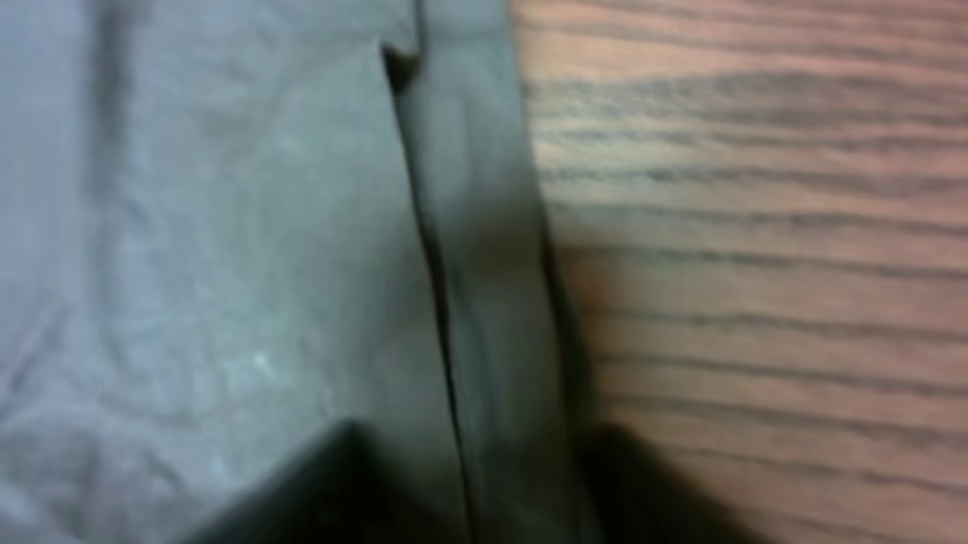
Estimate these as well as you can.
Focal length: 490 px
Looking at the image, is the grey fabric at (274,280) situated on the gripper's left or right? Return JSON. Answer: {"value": "left"}
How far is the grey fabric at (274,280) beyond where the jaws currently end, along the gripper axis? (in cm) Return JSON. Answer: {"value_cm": 2.5}
